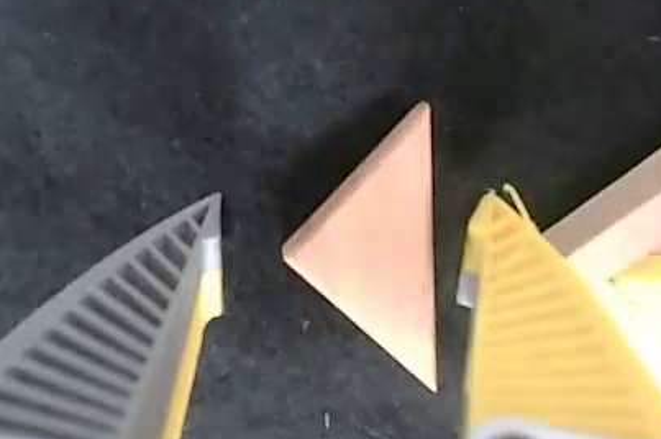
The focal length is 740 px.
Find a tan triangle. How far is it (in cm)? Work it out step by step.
Position in the image: (361, 249)
Opposite edges: (284, 250), (431, 247)
Span in the image = √((431 − 284)² + (250 − 247)²) = 147 px
Physical span ≈ 2.9 cm
Depth = focal length × physical span / span in the image = 740 × 2.9 / 147 = 14.6 cm
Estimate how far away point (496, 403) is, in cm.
8.4
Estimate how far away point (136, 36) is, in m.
0.13
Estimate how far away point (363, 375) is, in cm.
16.5
